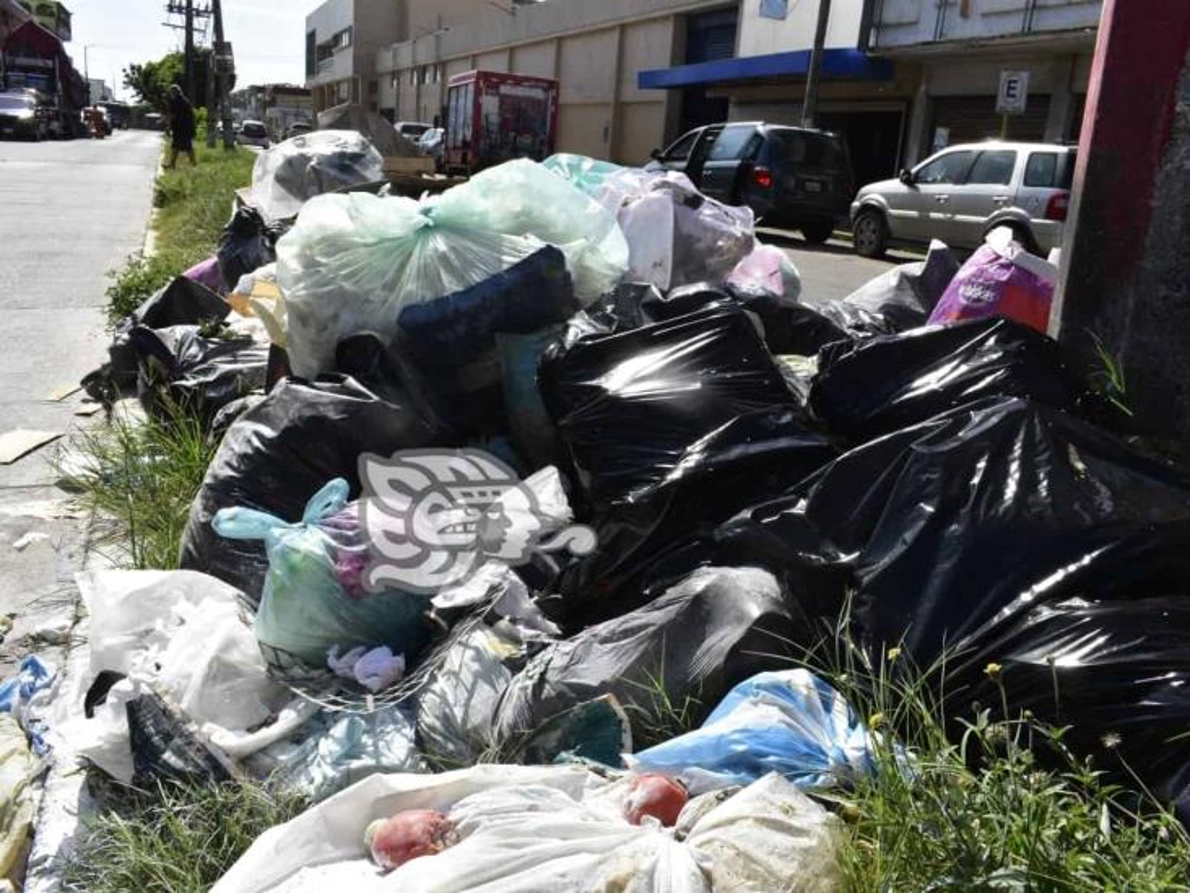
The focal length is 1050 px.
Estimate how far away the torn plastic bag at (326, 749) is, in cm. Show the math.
Opposite edges: (252, 771), (413, 721)
True size ~ 33.8 cm
Size in the image = sqrt((413 - 252)**2 + (771 - 721)**2) = 169 px
Depth = focal length * true size / size in the image = 1050 * 33.8 / 169 = 210.0 cm
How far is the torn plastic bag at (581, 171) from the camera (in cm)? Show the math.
Opposite edges: (542, 162), (621, 169)
True size ~ 37.1 cm
Size in the image = sqrt((621 - 542)**2 + (169 - 162)**2) = 79 px
Depth = focal length * true size / size in the image = 1050 * 37.1 / 79 = 493.1 cm
